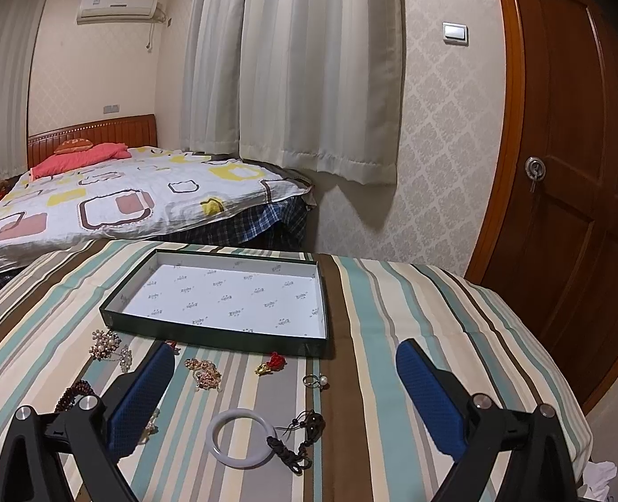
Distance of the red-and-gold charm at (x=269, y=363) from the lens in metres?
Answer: ~0.313 m.
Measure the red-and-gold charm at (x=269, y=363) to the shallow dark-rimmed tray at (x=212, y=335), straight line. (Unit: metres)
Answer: ~0.082 m.
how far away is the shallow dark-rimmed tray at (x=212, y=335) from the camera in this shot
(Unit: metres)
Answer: ~0.320 m.
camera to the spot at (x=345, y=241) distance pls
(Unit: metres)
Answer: ~1.159 m.
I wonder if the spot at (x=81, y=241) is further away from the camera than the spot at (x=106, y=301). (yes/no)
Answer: Yes.
